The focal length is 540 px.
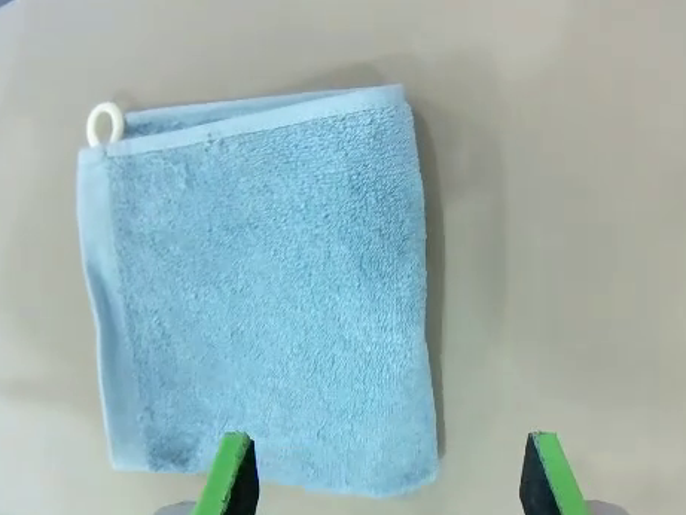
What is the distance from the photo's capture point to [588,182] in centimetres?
19.9

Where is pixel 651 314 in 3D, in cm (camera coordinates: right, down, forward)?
(12.9, 2.2, 20.0)

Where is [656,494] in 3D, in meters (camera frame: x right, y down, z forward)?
(0.152, 0.113, 0.212)

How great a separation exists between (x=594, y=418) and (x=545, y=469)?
0.133 meters

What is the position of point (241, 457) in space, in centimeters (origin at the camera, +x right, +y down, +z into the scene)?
(-2.5, 4.9, 12.5)

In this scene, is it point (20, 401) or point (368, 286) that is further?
point (20, 401)

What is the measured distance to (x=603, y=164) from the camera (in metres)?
0.196

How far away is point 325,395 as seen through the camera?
9.88 inches

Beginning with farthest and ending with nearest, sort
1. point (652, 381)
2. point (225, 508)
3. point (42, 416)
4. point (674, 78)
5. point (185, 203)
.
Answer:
point (42, 416), point (185, 203), point (652, 381), point (674, 78), point (225, 508)

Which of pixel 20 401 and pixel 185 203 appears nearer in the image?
pixel 185 203

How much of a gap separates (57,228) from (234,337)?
144mm

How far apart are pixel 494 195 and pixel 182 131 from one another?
15.0 centimetres

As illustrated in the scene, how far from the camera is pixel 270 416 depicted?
26.4 cm

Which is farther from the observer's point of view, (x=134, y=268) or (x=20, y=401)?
(x=20, y=401)

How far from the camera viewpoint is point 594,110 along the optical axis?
0.632ft

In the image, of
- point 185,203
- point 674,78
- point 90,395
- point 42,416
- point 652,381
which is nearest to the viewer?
point 674,78

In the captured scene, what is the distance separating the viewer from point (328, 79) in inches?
8.99

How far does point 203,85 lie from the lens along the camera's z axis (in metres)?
0.250

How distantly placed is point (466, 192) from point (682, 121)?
0.312 feet

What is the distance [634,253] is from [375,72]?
5.17 inches

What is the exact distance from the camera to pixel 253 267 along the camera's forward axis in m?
0.256

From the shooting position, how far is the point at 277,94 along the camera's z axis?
0.238m
